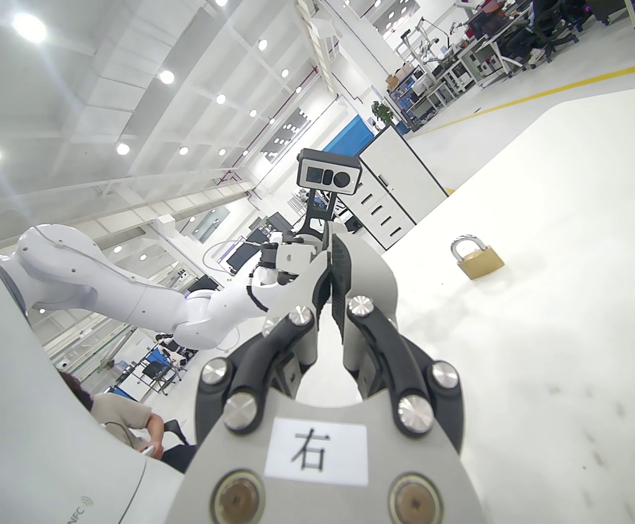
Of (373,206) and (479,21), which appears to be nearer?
(373,206)

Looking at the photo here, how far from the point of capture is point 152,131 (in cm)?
376.4

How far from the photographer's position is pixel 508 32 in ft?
10.130

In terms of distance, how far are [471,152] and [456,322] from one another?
2997 mm

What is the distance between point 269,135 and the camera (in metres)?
5.865

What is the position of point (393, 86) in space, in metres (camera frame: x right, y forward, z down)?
(1.547, 5.003, -3.522)

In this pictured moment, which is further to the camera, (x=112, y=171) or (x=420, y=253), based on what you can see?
(x=112, y=171)

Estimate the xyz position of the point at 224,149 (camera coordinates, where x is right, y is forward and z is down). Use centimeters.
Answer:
(-242.5, 578.1, -248.9)

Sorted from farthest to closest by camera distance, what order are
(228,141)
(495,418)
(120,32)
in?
(228,141)
(120,32)
(495,418)

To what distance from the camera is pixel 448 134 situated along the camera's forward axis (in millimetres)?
3731

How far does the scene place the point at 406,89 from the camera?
5022mm

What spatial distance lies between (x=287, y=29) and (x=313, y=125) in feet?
6.172

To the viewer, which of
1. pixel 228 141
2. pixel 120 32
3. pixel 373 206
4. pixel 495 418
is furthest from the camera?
pixel 228 141

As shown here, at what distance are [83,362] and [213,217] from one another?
3917mm

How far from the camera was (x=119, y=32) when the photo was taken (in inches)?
88.65

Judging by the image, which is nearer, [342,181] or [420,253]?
[342,181]

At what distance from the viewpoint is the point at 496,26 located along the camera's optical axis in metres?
3.187

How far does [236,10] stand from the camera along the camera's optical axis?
3.156m

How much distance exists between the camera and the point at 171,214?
509.3cm

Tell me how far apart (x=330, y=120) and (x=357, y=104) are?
31.52 inches

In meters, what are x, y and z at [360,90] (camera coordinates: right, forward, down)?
(0.944, 5.643, -3.861)

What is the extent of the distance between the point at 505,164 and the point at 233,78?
5.262m

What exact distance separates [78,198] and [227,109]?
125.32 inches
